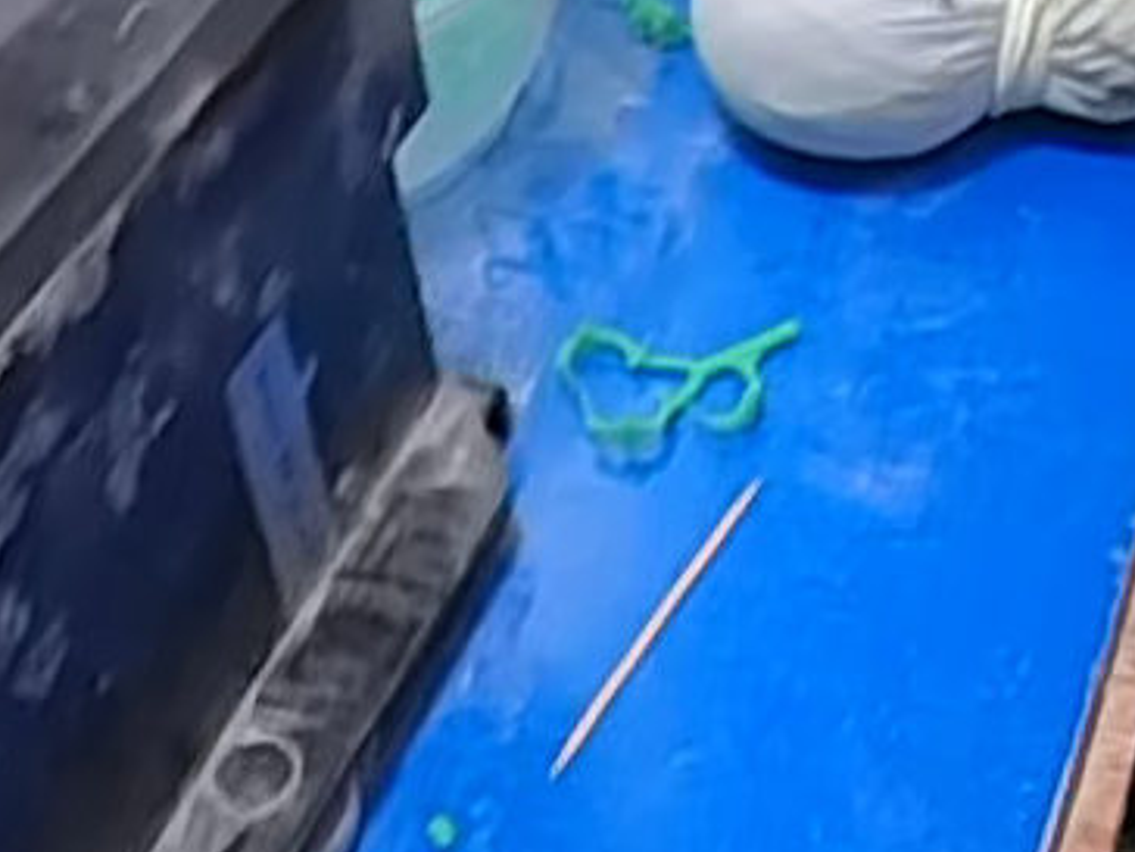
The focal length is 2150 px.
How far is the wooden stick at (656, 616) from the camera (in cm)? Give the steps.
Opposite edges: (758, 479), (549, 777)
True size ≈ 5.6 cm
Size in pixels = √((758 − 549)² + (777 − 479)²) = 364 px
Depth = focal length × true size ÷ size in pixels = 2150 × 5.6 ÷ 364 = 33.1 cm
